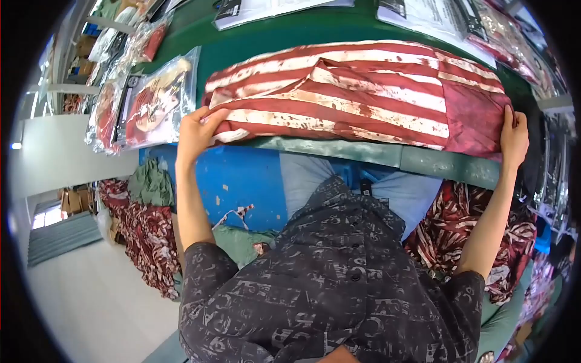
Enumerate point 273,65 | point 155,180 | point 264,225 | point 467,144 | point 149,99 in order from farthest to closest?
point 155,180, point 264,225, point 149,99, point 273,65, point 467,144

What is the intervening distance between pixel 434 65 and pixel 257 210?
1.255 m

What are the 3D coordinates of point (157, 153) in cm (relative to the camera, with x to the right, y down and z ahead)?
(-150.6, -33.5, 155.4)

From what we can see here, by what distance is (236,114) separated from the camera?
0.321m

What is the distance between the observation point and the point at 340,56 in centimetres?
28.7

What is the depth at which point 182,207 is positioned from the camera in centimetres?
33.4

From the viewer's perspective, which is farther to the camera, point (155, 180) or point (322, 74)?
point (155, 180)

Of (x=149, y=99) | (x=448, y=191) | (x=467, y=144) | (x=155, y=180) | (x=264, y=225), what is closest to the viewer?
(x=467, y=144)

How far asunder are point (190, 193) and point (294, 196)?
0.310m

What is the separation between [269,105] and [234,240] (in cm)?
108.6

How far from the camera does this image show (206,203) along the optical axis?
1461 millimetres

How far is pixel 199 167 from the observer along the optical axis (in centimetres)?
141.9

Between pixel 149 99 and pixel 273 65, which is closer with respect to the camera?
pixel 273 65

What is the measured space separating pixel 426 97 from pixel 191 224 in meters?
0.505

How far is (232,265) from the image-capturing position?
1.002 feet

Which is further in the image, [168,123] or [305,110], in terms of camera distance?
[168,123]

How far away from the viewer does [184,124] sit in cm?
29.2

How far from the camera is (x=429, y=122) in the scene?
9.75 inches

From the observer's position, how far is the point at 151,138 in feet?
1.664

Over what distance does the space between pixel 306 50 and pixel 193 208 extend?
15.79 inches

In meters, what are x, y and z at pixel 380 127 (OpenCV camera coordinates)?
(0.136, -0.097, 0.279)

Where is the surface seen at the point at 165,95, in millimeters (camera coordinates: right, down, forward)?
(-407, -275, 416)

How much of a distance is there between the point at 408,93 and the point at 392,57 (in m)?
0.091
